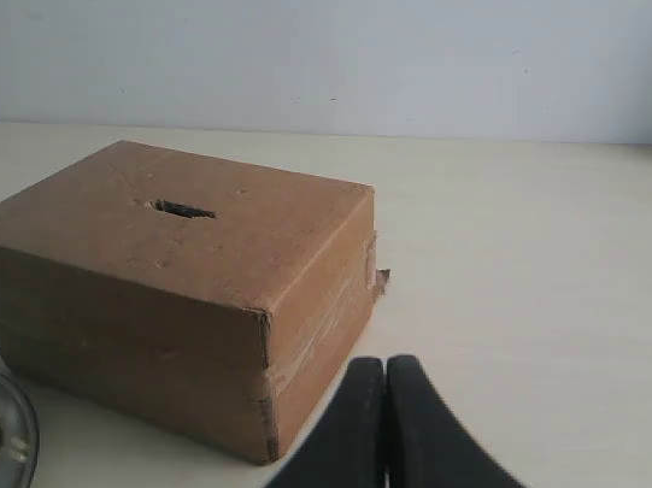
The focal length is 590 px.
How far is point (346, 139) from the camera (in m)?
0.682
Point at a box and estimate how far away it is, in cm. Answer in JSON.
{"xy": [174, 282], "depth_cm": 27.5}
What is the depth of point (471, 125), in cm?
67.3
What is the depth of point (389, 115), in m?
0.677
